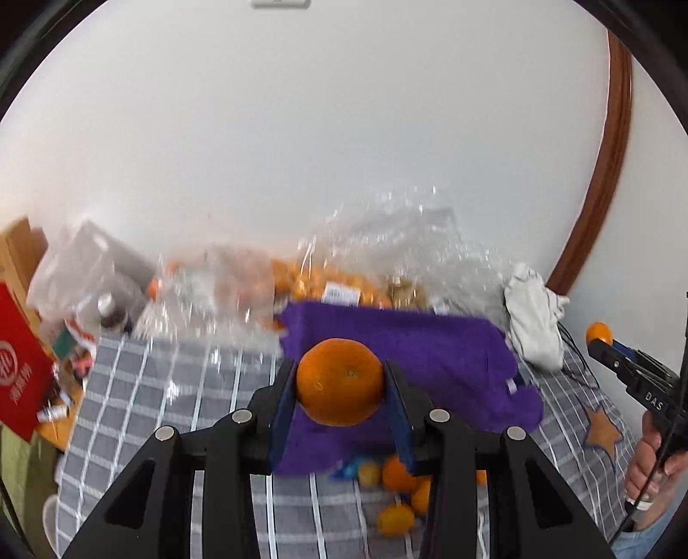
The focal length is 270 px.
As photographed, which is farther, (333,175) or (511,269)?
(511,269)

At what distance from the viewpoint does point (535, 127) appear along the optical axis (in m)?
0.346

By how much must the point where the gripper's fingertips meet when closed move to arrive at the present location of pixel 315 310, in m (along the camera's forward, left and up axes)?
(0.241, 0.035, 0.017)

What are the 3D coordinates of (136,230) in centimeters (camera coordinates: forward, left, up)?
(39.7, 40.4, 13.4)

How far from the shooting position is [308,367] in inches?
4.11

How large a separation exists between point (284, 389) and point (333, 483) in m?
0.190

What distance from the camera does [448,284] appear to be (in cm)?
47.4

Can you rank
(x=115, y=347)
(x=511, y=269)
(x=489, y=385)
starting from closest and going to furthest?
(x=115, y=347) → (x=489, y=385) → (x=511, y=269)

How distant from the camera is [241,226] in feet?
1.420

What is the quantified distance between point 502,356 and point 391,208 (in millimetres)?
315

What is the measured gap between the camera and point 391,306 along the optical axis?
436mm

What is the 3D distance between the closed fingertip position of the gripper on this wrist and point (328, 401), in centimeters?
3.4

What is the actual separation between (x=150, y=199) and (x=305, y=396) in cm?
48.2

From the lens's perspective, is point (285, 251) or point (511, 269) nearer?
point (285, 251)

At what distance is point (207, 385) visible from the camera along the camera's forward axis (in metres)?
0.268

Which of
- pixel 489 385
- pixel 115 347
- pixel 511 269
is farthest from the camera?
pixel 511 269

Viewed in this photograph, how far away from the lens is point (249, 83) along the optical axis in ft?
0.932

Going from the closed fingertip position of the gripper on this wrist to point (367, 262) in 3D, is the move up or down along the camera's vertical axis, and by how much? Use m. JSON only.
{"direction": "up", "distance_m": 0.097}

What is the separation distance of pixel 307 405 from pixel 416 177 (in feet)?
1.407

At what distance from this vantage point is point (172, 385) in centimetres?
25.3

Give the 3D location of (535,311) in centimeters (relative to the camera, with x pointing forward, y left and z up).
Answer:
(40.5, -37.0, -2.6)

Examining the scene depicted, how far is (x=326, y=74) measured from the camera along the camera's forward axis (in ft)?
0.958

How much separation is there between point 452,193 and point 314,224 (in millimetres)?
263

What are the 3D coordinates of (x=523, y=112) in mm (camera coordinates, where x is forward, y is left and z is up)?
(328, -356, 362)

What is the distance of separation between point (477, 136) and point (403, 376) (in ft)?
1.563

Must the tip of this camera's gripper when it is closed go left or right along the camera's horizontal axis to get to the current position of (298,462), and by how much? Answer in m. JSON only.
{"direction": "left", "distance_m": 0.039}

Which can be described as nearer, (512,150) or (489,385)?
(489,385)
